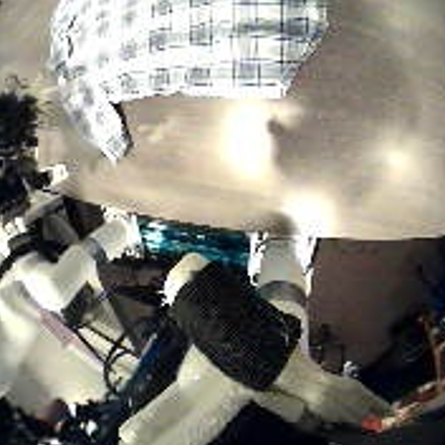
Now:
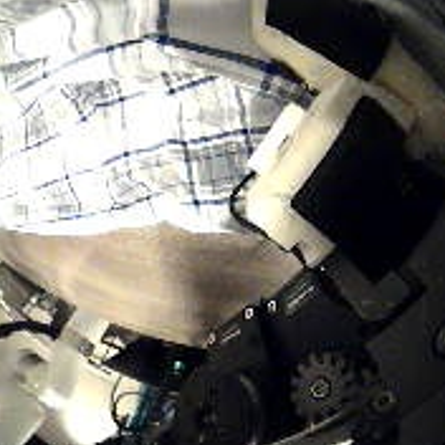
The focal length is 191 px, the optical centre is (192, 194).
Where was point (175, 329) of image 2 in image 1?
[188, 191]
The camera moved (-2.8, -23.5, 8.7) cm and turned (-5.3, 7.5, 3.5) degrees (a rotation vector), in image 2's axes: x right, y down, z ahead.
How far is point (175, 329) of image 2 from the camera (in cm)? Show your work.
Match in image 1: (188, 191)
Lens distortion: too large to triangulate
Depth ≈ 24.5 cm
